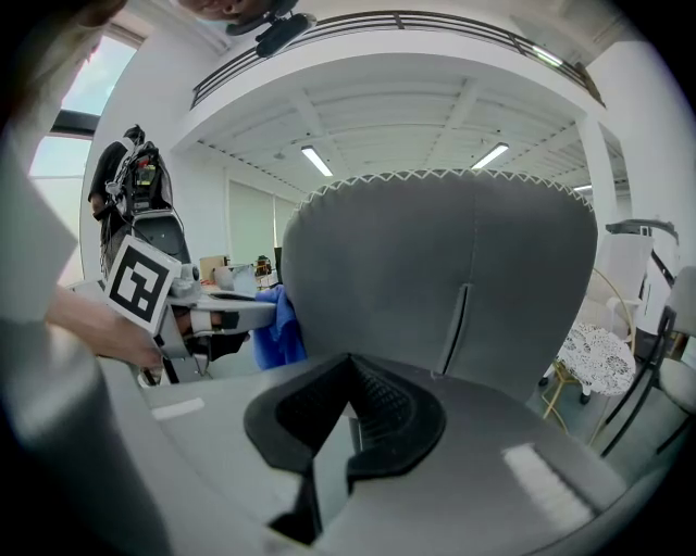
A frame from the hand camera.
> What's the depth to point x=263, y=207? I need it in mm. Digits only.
3780
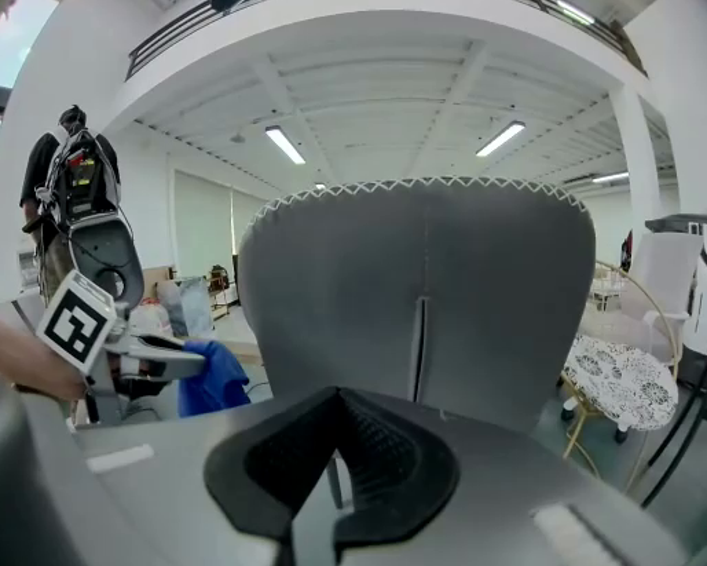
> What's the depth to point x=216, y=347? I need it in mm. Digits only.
234
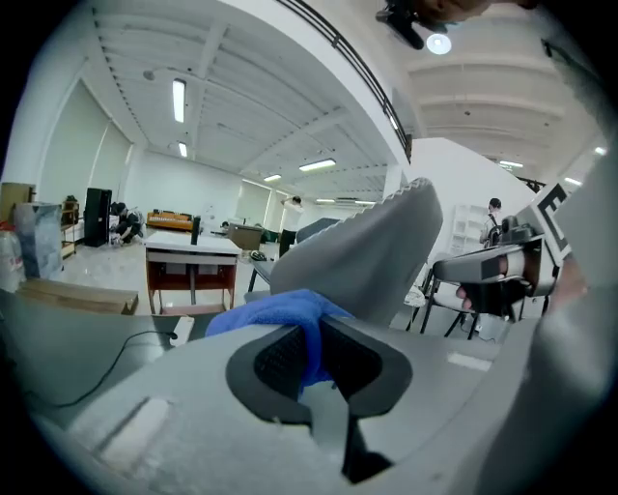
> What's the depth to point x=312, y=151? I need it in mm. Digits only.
3220
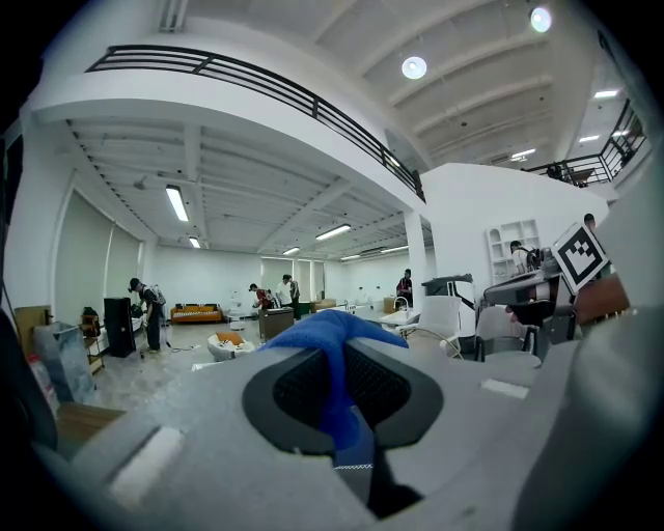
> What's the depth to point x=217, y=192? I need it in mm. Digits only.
2120
